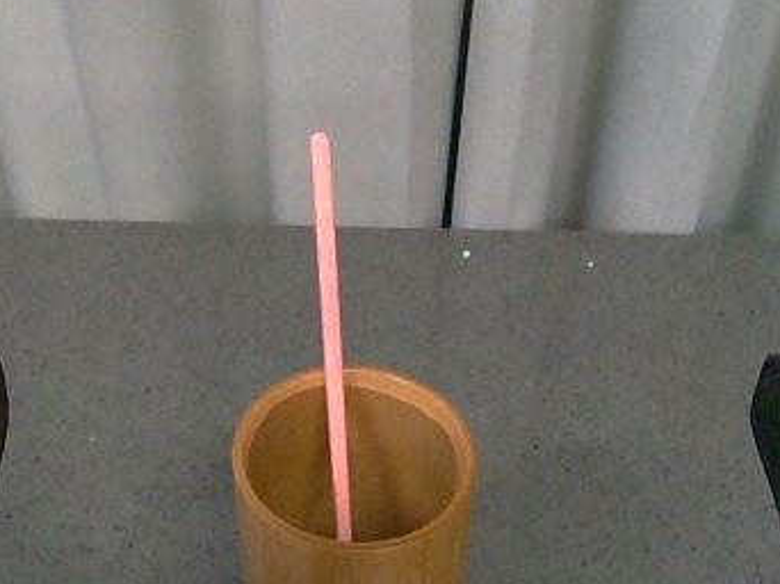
fingertips to the chopstick @ (329, 322): 22 cm
